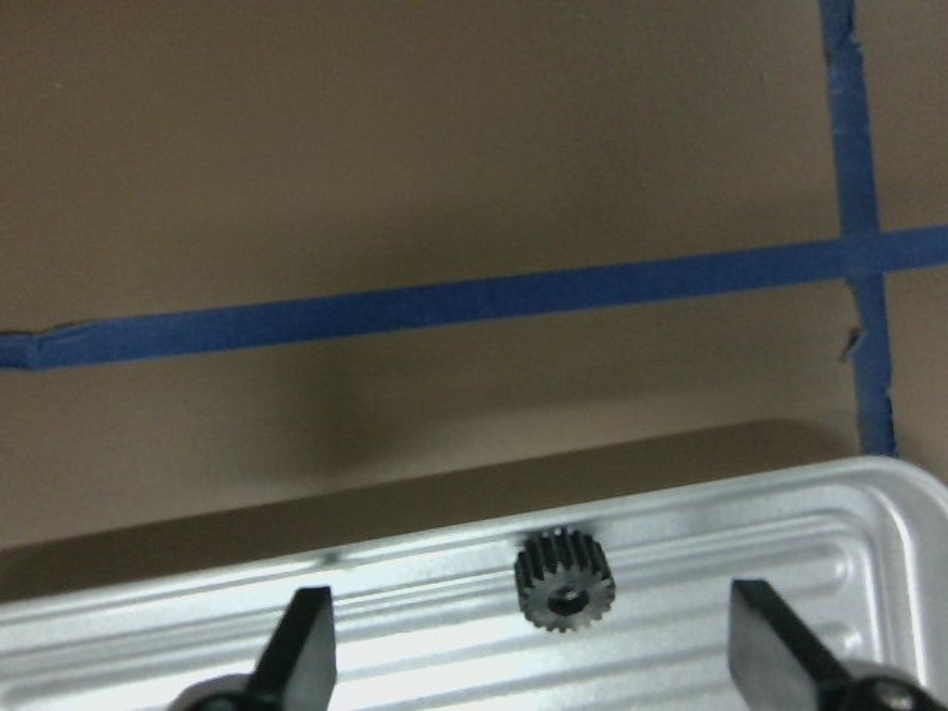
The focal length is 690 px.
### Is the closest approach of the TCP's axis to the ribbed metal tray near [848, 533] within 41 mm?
No.

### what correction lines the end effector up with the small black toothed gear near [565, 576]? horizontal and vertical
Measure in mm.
8 mm right and 10 mm up, roughly.

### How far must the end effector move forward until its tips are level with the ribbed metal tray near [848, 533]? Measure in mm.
Still 13 mm.

